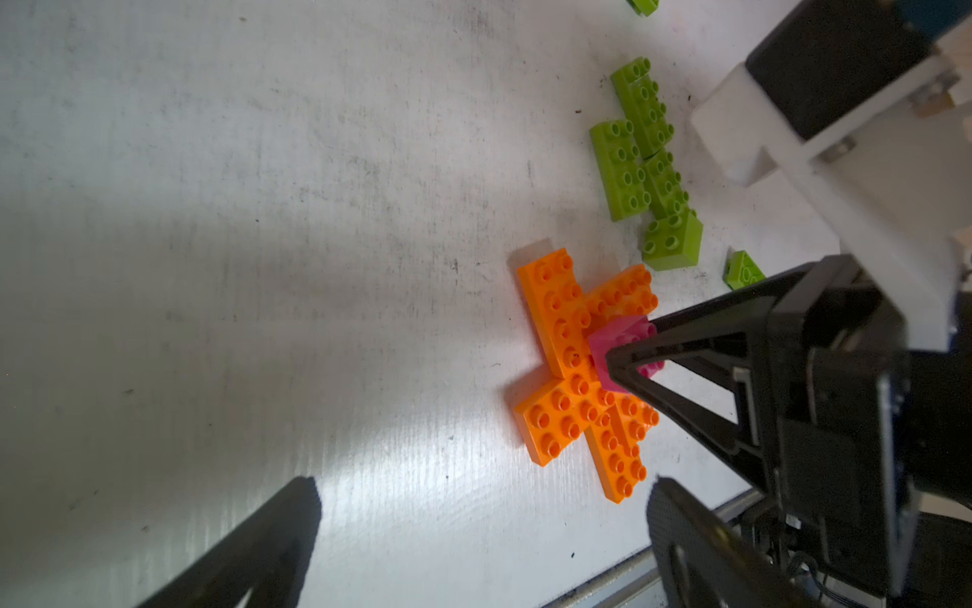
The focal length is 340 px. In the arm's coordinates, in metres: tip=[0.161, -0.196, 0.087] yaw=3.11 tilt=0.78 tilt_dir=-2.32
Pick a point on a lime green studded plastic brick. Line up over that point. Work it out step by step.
Lime green studded plastic brick: pixel (615, 148)
Spot straight below the gripper: (395, 432)
Gap right in the picture ≈ 0.141 m
Gap up in the picture ≈ 0.161 m
Picture right, in the arm's axes = (cos(yaw), sin(yaw)) = (cos(3.11), sin(3.11)) = (-1.000, 0.032)
Picture up, in the arm's axes = (-sin(yaw), cos(yaw)) = (-0.032, -1.000)
Move = gap right × picture right + gap up × picture up = 0.141 × (-1.000, 0.032) + 0.161 × (-0.032, -1.000) = (-0.146, -0.156) m
Target = tip + move = (0.161, -0.196) + (-0.146, -0.156) = (0.015, -0.352) m
Length of the move = √((-0.146)² + (-0.156)²) = 0.214 m
Lined up before moving (within 0.02 m)? 0.214 ≥ 0.02, so no
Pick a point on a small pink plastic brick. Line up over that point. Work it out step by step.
Small pink plastic brick: pixel (633, 328)
Spot straight below the gripper: (395, 432)
Gap right in the picture ≈ 0.115 m
Gap up in the picture ≈ 0.046 m
Picture right, in the arm's axes = (cos(yaw), sin(yaw)) = (cos(3.11), sin(3.11)) = (-1.000, 0.032)
Picture up, in the arm's axes = (-sin(yaw), cos(yaw)) = (-0.032, -1.000)
Move = gap right × picture right + gap up × picture up = 0.115 × (-1.000, 0.032) + 0.046 × (-0.032, -1.000) = (-0.116, -0.042) m
Target = tip + move = (0.161, -0.196) + (-0.116, -0.042) = (0.045, -0.238) m
Length of the move = √((-0.116)² + (-0.042)²) = 0.123 m
Lined up before moving (within 0.02 m)? 0.123 ≥ 0.02, so no
